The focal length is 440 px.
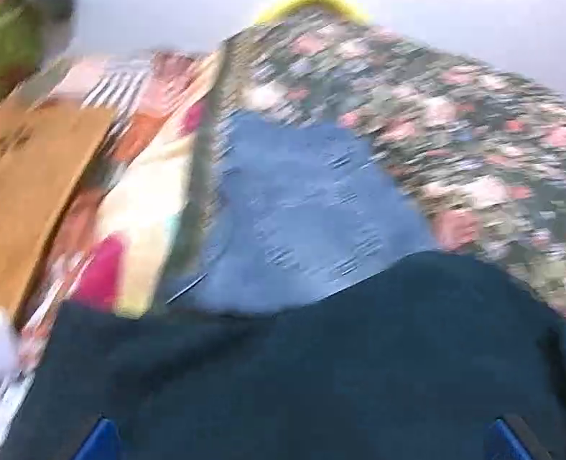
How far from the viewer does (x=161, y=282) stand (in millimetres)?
375

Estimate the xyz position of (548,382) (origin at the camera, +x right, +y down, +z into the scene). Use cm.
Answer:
(17.3, 9.3, 23.7)

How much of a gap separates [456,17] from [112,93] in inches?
46.71

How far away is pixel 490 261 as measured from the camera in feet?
1.080

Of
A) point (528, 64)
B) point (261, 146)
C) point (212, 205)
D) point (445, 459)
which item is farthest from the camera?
point (528, 64)

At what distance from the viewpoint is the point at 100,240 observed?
0.408 metres

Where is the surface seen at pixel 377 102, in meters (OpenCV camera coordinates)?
(0.136, -0.191, 0.625)

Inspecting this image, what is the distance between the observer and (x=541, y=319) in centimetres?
28.5

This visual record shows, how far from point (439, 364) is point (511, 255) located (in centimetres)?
15.7

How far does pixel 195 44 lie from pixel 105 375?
144.6cm

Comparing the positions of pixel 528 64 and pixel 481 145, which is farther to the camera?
pixel 528 64

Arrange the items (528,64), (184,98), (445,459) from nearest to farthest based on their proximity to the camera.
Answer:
1. (445,459)
2. (184,98)
3. (528,64)

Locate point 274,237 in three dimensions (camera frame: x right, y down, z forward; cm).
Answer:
(-0.9, 0.7, 42.7)

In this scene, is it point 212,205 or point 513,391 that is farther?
point 212,205

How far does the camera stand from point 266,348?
275 mm

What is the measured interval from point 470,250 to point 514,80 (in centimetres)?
52.4

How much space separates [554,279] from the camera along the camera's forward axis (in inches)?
14.30

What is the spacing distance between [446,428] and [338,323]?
98mm

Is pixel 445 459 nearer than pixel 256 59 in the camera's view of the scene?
Yes

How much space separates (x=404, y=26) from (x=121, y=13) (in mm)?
981

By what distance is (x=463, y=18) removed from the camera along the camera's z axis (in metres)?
1.356

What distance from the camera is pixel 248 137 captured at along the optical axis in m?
0.532

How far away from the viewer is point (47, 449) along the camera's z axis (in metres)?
0.203
